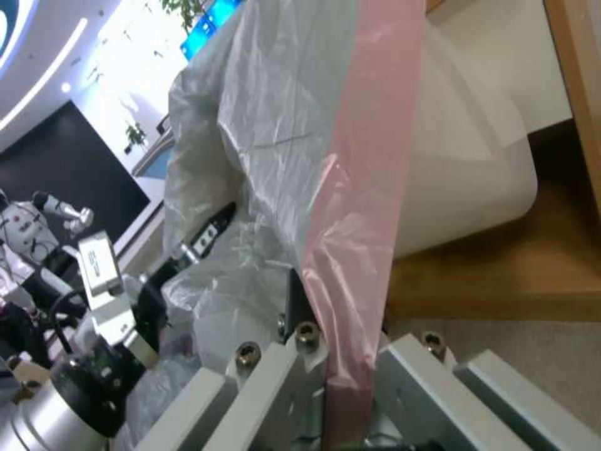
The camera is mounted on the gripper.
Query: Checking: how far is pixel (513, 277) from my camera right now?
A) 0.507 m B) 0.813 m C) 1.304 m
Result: A
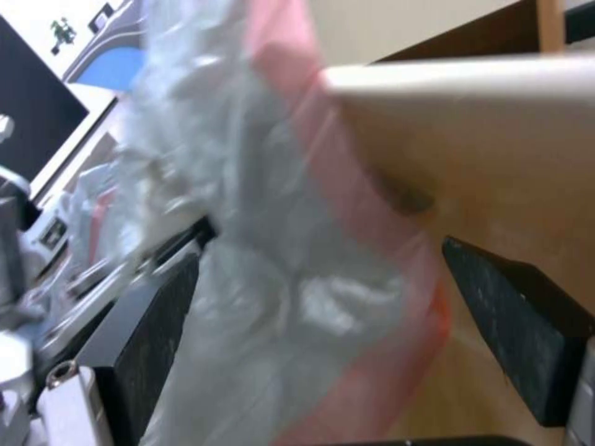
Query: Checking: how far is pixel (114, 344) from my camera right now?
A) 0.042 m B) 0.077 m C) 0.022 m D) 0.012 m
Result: B
